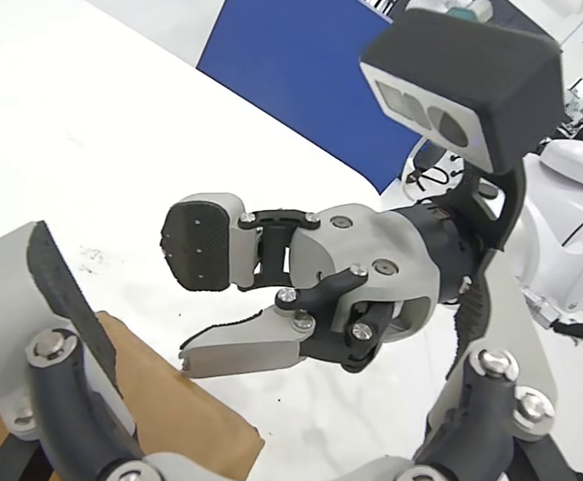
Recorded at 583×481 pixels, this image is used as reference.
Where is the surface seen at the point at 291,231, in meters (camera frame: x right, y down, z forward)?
(0.000, -0.004, 0.192)

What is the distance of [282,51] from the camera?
36.76 inches

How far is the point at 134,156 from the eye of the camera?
0.375 meters

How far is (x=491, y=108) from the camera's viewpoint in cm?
12.4

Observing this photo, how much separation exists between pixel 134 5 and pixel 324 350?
2713 millimetres

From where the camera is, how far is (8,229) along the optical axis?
25.4 cm

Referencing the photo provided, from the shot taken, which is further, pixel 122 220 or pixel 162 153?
pixel 162 153

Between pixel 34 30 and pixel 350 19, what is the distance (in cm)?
68.0

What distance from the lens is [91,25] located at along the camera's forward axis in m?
0.497

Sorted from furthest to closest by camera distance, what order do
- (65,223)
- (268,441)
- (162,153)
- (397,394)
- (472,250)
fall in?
(162,153) > (397,394) > (65,223) > (268,441) > (472,250)

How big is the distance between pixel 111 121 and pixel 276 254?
0.292 meters

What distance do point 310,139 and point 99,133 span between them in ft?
2.440

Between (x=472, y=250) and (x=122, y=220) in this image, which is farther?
(x=122, y=220)

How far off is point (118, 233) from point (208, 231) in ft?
0.489

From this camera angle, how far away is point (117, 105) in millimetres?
416

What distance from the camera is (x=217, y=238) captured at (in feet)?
0.630

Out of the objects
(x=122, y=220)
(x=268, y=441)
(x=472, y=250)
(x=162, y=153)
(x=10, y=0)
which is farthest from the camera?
(x=10, y=0)

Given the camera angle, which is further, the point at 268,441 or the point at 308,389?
the point at 308,389

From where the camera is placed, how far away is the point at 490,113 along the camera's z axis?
12.5 centimetres

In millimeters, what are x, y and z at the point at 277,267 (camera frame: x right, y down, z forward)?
(-7, 14, 201)

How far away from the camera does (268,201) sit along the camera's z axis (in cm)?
45.1

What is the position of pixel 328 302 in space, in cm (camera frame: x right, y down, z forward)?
(1.5, 2.5, 16.1)

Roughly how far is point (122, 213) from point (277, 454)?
0.713 ft
